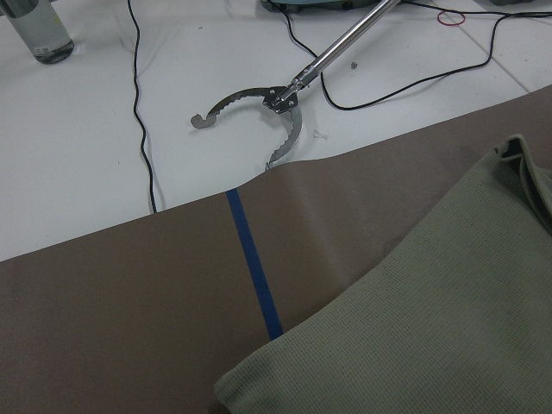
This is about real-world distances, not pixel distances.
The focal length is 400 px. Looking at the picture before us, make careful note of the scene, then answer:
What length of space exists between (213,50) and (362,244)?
47.8 cm

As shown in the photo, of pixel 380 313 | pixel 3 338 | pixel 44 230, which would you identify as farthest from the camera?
pixel 44 230

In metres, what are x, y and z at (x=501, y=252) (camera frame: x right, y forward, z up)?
(0.166, 0.295, -0.032)

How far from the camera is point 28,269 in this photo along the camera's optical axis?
33.5 centimetres

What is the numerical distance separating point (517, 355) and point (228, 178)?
349 millimetres

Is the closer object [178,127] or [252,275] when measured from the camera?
[252,275]

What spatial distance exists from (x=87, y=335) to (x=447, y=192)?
0.990 ft

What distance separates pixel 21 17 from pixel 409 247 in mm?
676

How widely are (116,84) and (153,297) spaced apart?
1.463ft

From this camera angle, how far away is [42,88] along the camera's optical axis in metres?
0.646

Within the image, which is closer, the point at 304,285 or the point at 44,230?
the point at 304,285

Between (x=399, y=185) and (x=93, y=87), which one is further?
(x=93, y=87)

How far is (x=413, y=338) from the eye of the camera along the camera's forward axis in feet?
0.880

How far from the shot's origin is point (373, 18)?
22.23 inches

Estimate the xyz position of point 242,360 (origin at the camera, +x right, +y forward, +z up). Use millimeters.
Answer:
(-23, 274, -103)

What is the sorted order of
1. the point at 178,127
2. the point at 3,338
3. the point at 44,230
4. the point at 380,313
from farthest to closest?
1. the point at 178,127
2. the point at 44,230
3. the point at 3,338
4. the point at 380,313

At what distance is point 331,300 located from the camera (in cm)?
29.0

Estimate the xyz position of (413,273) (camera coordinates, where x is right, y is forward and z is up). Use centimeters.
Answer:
(10.0, 29.3, -4.7)

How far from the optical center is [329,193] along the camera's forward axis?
34.1 centimetres

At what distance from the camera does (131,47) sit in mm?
686

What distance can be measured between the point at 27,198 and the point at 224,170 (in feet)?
0.848

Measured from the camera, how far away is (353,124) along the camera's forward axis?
0.528m

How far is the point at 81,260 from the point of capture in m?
0.334
